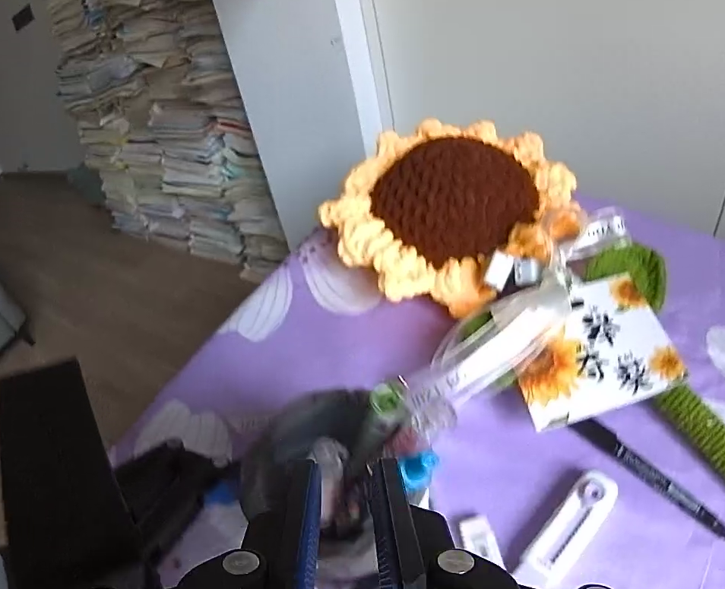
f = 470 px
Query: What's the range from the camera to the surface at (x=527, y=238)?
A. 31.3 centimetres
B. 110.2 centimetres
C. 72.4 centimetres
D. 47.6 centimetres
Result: A. 31.3 centimetres
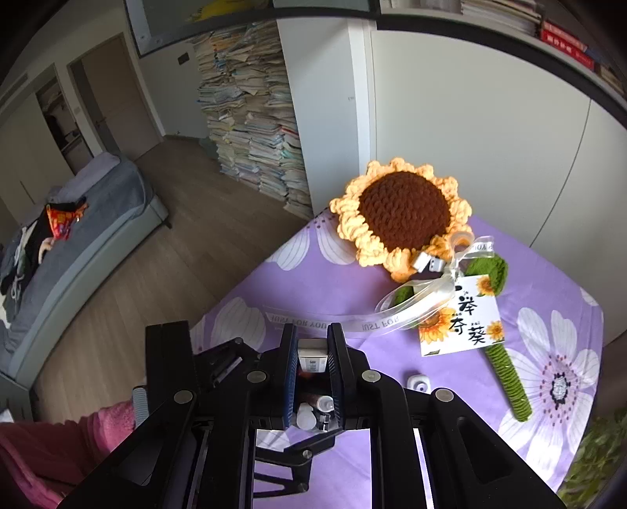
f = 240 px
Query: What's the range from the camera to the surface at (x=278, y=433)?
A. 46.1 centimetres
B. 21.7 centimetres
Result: B. 21.7 centimetres
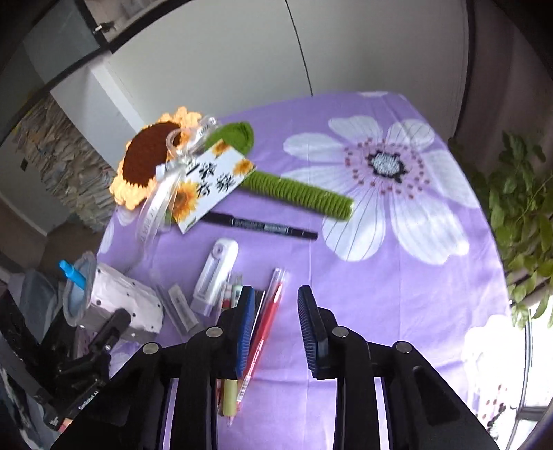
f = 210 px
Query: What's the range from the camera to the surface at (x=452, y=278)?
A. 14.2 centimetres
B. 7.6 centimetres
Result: A. 14.2 centimetres
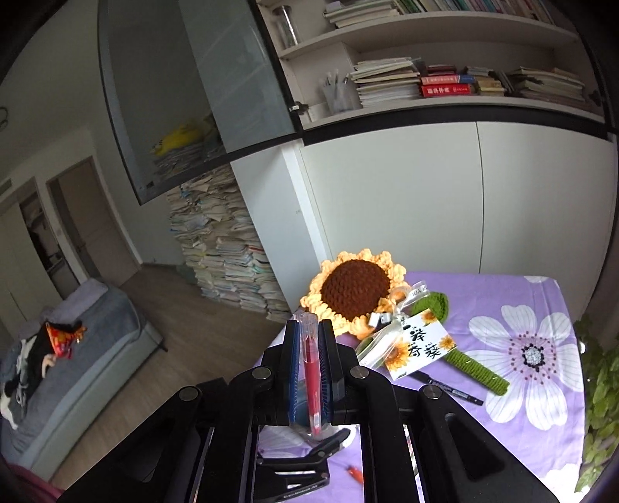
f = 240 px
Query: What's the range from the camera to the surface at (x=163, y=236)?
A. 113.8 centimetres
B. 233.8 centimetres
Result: B. 233.8 centimetres
